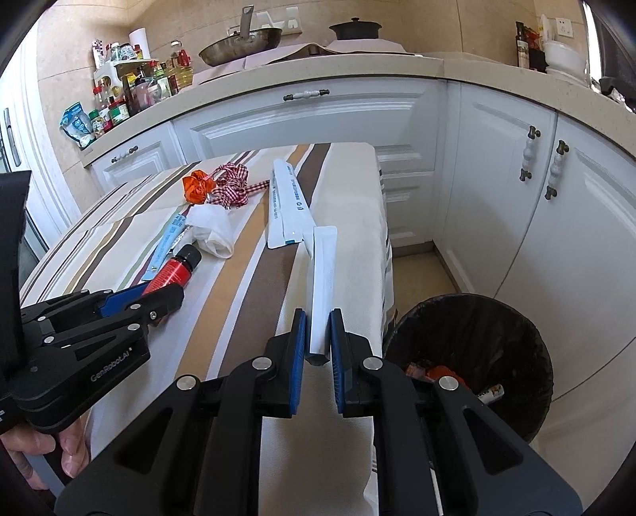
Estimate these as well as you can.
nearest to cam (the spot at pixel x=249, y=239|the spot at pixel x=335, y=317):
spot at pixel x=335, y=317
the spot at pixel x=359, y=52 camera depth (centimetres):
48.7
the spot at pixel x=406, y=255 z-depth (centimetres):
99.0
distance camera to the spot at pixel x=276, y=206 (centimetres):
22.6
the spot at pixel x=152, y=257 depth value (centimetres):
20.8
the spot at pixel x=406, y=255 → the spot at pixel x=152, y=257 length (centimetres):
95.0
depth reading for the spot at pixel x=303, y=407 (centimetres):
10.6
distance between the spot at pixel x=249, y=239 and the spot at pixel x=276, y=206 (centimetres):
4.0
